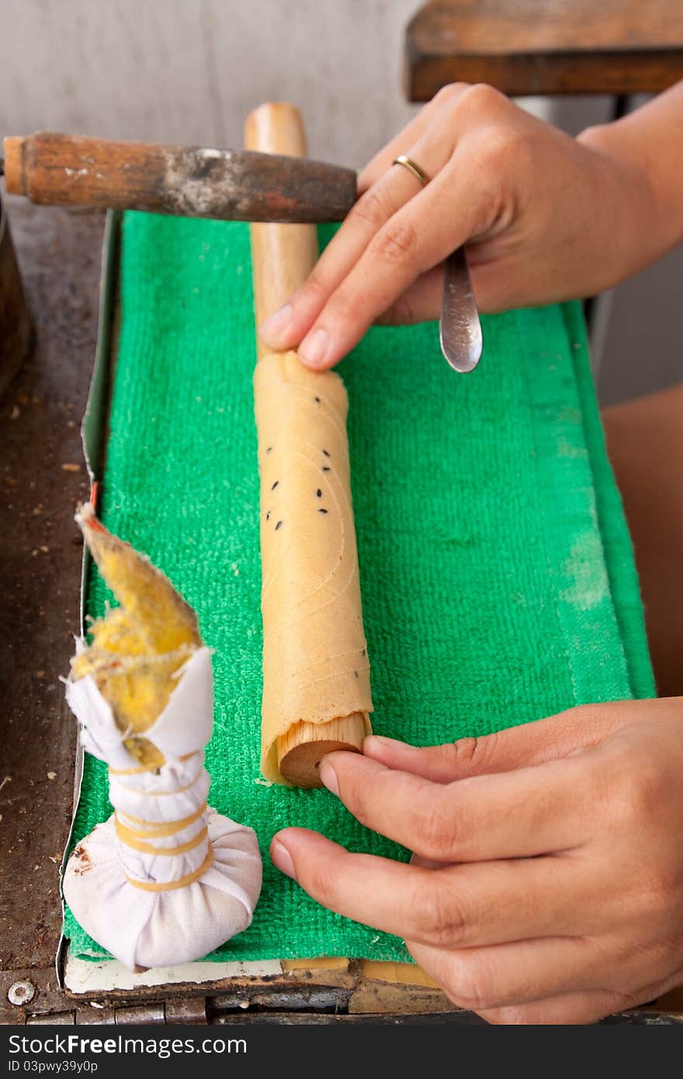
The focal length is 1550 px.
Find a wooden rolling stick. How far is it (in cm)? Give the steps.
Location: (272, 291)
Opposite edges: (272, 108), (315, 782)
Size in the image = sqrt((315 - 272)^2 + (782 - 108)^2) = 675 px
Physical size: about 25.1 cm
Depth = focal length * physical size / size in the image = 1550 * 25.1 / 675 = 57.6 cm
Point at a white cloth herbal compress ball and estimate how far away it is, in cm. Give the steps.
Location: (154, 778)
Opposite edges: (86, 506), (174, 962)
Size in the image = sqrt((174 - 86)^2 + (962 - 506)^2) = 464 px
Physical size: about 12.4 cm
Depth = focal length * physical size / size in the image = 1550 * 12.4 / 464 = 41.4 cm
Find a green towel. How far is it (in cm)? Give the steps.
Location: (426, 536)
Opposite edges: (199, 223), (405, 957)
Size in the image = sqrt((405 - 199)^2 + (957 - 223)^2) = 762 px
Physical size: about 27.3 cm
Depth = focal length * physical size / size in the image = 1550 * 27.3 / 762 = 55.5 cm
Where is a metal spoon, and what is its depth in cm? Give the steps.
Location: (459, 316)
Opposite edges: (455, 251), (463, 373)
Size in the image = sqrt((463 - 455)^2 + (373 - 251)^2) = 122 px
Physical size: about 4.5 cm
Depth = focal length * physical size / size in the image = 1550 * 4.5 / 122 = 57.2 cm
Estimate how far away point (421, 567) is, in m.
0.545
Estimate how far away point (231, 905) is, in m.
0.446
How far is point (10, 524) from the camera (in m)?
0.561
